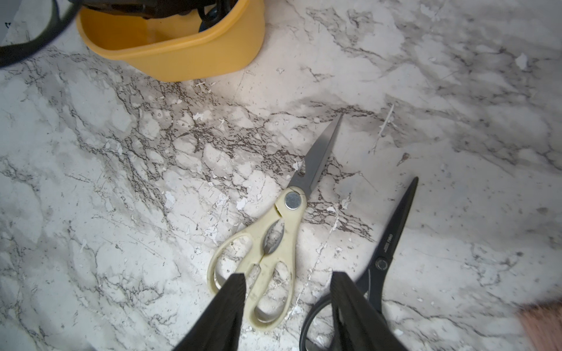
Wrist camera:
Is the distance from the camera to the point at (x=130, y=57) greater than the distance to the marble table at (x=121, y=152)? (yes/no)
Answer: No.
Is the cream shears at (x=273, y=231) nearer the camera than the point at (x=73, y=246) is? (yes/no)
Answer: Yes.
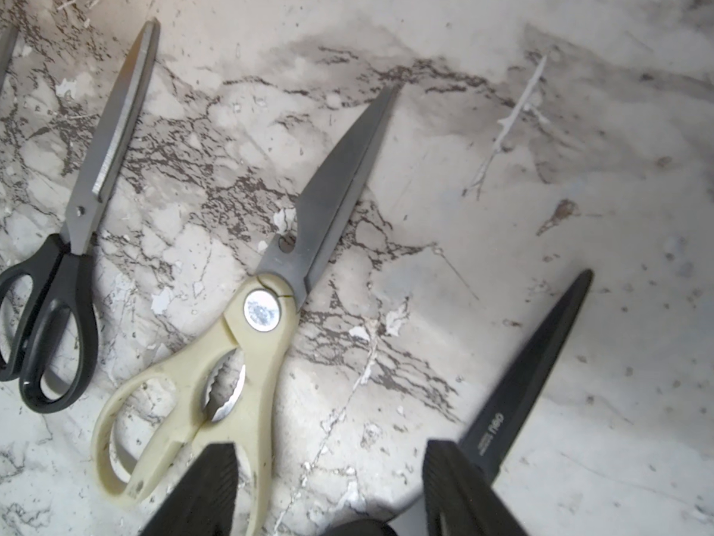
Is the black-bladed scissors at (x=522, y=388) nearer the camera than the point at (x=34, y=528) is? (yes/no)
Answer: Yes.
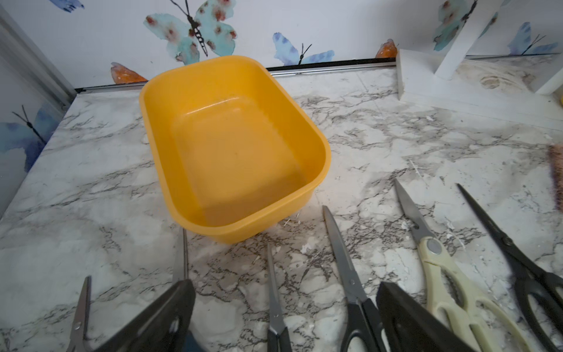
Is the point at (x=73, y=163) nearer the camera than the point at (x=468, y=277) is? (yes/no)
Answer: No.
